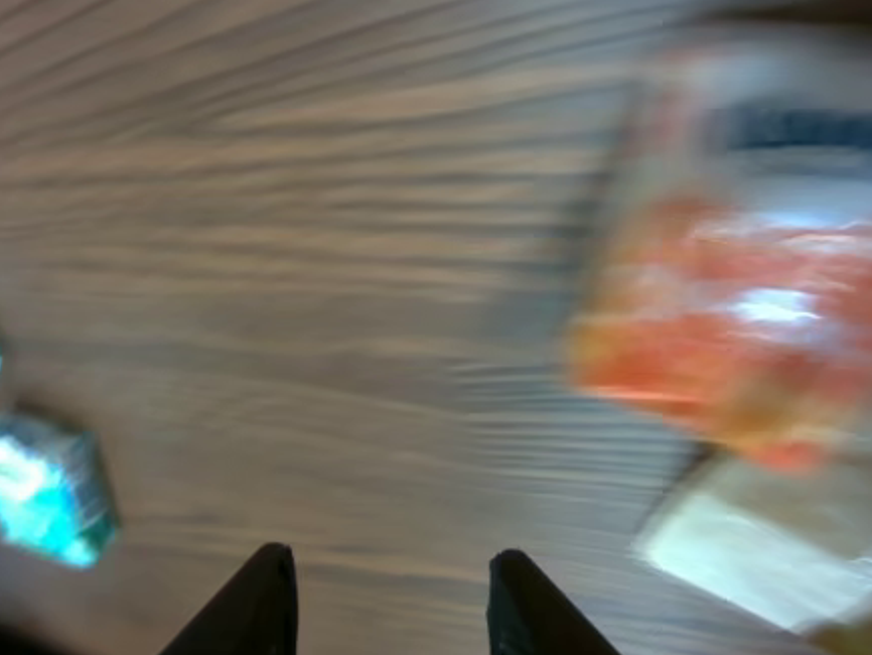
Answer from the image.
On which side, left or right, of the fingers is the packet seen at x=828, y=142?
right
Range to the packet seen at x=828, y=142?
11.5 centimetres
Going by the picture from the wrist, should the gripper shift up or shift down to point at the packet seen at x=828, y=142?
up
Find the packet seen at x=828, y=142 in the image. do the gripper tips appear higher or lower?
lower
